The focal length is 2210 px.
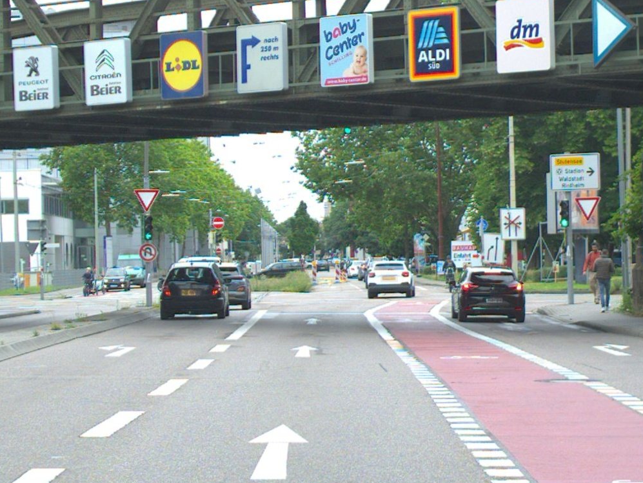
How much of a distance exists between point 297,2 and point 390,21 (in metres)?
2.56

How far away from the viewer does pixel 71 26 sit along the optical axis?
52.5 m

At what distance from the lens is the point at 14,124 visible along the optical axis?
57345mm

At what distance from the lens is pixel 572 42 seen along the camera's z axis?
44366 mm

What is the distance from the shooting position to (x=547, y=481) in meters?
14.8

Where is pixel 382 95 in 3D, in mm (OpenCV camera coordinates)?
(1393, -3306, 50349)

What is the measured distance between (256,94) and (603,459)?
33386mm

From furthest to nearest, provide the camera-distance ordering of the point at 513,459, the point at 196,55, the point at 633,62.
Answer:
the point at 196,55
the point at 633,62
the point at 513,459

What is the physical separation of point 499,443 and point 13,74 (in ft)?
121

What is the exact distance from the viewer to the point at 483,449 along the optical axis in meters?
17.2

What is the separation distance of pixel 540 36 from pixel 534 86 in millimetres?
5554

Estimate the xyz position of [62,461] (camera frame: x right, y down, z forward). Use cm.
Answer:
(-191, 161, 1627)

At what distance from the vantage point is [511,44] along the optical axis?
46404 millimetres

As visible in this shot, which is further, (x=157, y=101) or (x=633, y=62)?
(x=157, y=101)

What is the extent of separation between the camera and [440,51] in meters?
46.0

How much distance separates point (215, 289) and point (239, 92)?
1100 cm

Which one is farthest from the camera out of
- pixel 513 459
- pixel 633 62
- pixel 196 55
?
pixel 196 55

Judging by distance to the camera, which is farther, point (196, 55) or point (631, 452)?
point (196, 55)

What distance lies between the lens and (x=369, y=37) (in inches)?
1851

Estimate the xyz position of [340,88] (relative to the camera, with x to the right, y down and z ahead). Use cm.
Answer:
(41, -329, 4783)

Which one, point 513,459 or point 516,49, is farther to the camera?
point 516,49

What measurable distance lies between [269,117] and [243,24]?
687 centimetres

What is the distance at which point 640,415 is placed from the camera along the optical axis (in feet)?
67.5
